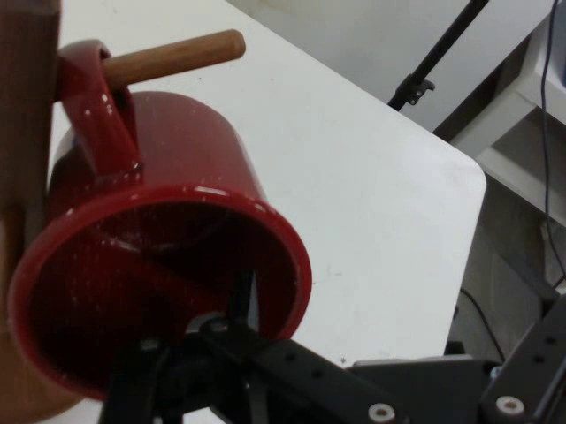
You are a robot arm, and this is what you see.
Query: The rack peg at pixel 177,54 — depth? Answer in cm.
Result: In this image, the depth of the rack peg at pixel 177,54 is roughly 16.9 cm.
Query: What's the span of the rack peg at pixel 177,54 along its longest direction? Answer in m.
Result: End to end, the rack peg at pixel 177,54 spans about 0.045 m.
